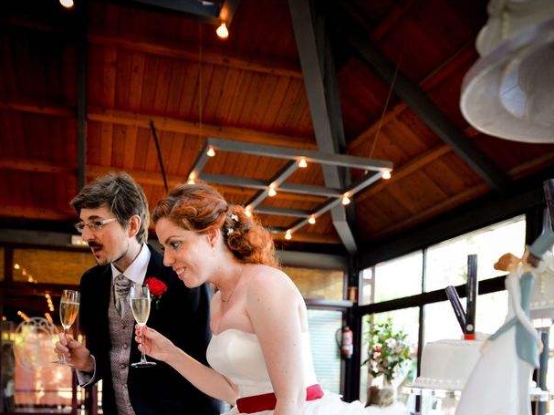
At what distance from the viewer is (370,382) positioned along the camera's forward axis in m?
10.0

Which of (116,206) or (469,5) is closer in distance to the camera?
(116,206)

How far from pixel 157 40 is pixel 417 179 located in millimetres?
3713

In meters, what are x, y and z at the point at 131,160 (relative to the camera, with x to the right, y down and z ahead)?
(-2.01, -0.66, 9.13)

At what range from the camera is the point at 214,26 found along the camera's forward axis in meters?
7.37

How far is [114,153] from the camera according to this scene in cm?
909

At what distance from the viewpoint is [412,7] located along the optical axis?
6727 millimetres

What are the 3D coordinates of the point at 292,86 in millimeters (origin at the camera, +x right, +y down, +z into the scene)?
(199, -1560, 8487)

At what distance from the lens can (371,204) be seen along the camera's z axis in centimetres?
993

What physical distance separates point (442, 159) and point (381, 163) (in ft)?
7.55

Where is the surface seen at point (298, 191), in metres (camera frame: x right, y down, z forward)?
(0.22, -0.17, 6.71)

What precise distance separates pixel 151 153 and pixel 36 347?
3211 mm

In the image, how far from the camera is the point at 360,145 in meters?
8.93

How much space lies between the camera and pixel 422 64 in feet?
23.4

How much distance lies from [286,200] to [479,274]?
3529 mm

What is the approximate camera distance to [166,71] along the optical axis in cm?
798

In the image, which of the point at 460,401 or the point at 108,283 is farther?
the point at 108,283

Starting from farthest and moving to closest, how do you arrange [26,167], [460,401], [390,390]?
[26,167]
[390,390]
[460,401]

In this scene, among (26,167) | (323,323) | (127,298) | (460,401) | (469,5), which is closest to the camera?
(460,401)

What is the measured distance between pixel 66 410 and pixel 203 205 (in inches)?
325

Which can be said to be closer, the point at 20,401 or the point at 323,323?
the point at 20,401

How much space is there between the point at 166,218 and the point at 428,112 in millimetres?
5568

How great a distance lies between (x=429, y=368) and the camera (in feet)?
6.64
